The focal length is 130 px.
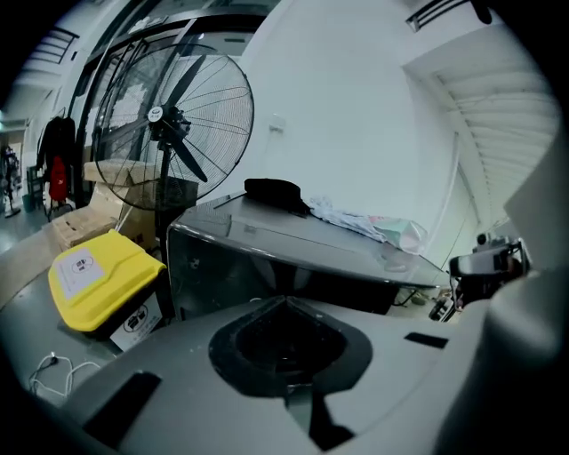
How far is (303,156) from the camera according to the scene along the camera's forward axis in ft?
2.480

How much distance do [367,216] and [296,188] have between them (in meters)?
0.250

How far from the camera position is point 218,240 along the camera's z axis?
96 millimetres

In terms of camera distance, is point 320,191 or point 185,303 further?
point 320,191

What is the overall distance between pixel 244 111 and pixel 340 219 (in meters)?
0.593

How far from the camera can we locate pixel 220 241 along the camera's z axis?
96 millimetres

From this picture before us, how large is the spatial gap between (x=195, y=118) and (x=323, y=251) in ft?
2.498

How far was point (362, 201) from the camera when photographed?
2.901ft

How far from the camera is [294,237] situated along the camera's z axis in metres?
0.144

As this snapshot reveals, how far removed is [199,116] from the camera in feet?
1.468

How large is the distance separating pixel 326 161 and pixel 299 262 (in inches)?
33.47

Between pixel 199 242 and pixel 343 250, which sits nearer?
pixel 199 242

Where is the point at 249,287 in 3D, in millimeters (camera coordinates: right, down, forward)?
(-32, 54, 114)

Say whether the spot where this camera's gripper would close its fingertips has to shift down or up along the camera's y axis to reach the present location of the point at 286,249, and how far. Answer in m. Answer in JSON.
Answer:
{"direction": "up", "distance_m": 0.036}

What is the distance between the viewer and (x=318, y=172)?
31.31 inches

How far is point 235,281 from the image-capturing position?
11.4 centimetres

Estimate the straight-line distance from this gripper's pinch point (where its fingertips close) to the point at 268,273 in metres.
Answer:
0.026

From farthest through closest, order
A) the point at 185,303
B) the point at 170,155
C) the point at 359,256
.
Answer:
the point at 170,155, the point at 359,256, the point at 185,303

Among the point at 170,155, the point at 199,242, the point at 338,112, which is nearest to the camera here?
the point at 199,242

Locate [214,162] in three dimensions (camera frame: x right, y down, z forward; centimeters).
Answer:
(-30.8, -29.5, 52.1)

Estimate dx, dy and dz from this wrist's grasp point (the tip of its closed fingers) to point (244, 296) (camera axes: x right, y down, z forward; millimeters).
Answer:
(-45, 10, 4)

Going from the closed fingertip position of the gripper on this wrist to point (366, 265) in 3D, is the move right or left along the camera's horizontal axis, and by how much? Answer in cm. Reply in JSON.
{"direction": "right", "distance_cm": 8.6}

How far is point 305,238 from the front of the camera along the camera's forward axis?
153 mm

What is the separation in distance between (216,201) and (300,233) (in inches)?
5.11

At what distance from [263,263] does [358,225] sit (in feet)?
0.899

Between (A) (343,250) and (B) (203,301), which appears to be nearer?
(B) (203,301)

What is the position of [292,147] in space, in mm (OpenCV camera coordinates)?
(52, -490, 732)
